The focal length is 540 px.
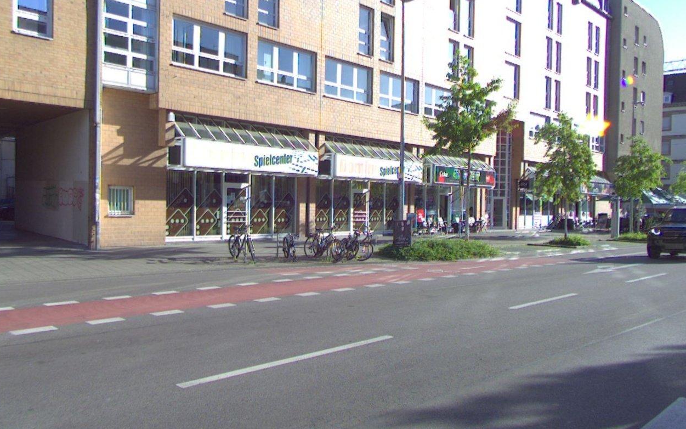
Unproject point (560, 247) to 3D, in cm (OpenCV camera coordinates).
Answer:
(945, 140, 2564)

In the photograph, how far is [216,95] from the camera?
1983 centimetres

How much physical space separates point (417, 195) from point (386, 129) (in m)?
10.8

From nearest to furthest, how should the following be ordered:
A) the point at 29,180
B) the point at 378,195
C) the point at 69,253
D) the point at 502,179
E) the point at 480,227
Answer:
the point at 69,253
the point at 29,180
the point at 378,195
the point at 480,227
the point at 502,179

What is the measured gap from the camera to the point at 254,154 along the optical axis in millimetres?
20661

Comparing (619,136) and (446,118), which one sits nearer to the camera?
(446,118)

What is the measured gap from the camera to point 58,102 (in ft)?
50.8

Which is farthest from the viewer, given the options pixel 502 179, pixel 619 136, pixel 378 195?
pixel 619 136

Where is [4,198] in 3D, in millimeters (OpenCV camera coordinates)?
(-21810, -1001, 32491)

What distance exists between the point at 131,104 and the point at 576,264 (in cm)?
1506

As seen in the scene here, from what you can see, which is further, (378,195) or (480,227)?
(480,227)

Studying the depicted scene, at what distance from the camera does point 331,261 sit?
16446 mm

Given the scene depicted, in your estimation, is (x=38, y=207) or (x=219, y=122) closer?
(x=38, y=207)

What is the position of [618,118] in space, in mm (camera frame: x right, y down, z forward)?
(23355, -7972, 50564)

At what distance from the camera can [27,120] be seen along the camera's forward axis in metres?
19.5

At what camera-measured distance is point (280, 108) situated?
73.0 ft

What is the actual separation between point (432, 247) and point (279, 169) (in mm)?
6710

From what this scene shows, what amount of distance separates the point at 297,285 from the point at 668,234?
16.1 meters

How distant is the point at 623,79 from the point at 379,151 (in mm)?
33593

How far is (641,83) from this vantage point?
54.1m

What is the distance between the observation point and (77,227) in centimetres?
1713

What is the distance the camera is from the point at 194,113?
20168 millimetres

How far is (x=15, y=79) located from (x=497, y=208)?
33.1 m
